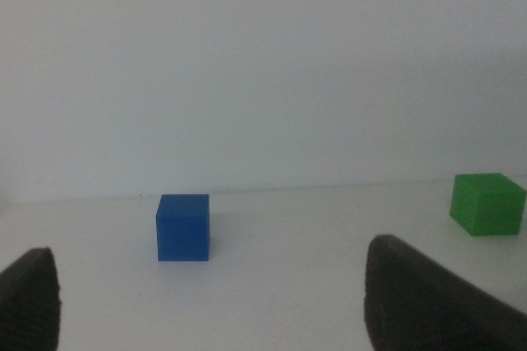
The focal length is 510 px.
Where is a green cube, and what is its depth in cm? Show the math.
Location: (489, 204)
Edges: (488, 173), (488, 236)
Size in pixels = 236 - 173 = 63 px
True size ≈ 7.0 cm
Depth = focal length × true size / size in pixels = 510 × 7.0 / 63 = 56.7 cm
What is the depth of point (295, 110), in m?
0.640
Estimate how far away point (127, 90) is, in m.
0.622
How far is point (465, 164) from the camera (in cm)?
67.3
